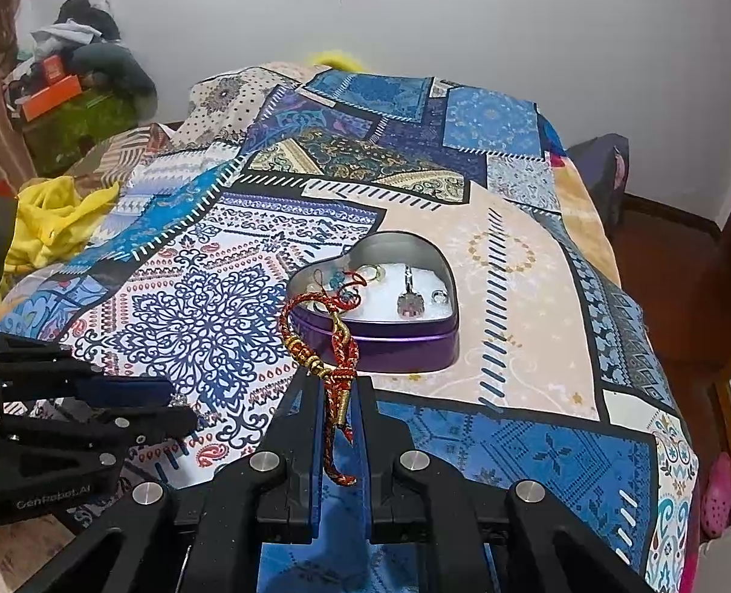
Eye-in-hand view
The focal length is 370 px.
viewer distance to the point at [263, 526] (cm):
6.2
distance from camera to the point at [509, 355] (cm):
19.9
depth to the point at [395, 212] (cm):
33.6
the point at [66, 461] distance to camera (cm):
9.6
